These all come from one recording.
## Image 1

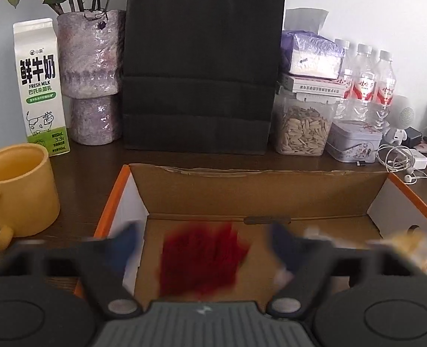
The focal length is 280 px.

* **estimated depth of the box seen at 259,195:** 31.4 cm.
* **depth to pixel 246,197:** 31.5 cm.
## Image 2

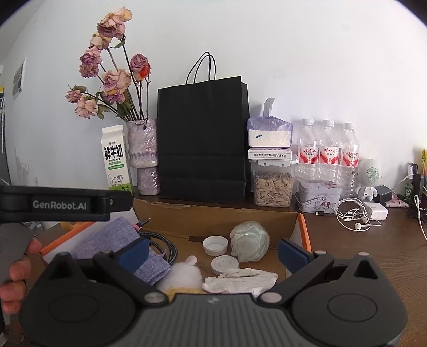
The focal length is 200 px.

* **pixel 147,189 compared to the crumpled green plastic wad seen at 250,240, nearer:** The crumpled green plastic wad seen at 250,240.
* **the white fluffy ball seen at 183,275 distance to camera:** 20.5 cm.
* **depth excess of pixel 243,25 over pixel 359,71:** 6.3 cm.
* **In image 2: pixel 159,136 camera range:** 54.5 cm.
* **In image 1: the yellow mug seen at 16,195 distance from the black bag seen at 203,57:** 33.7 cm.
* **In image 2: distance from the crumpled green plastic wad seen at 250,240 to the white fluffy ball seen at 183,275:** 10.9 cm.
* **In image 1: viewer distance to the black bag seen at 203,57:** 41.9 cm.
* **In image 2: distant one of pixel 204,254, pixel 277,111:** Pixel 277,111.
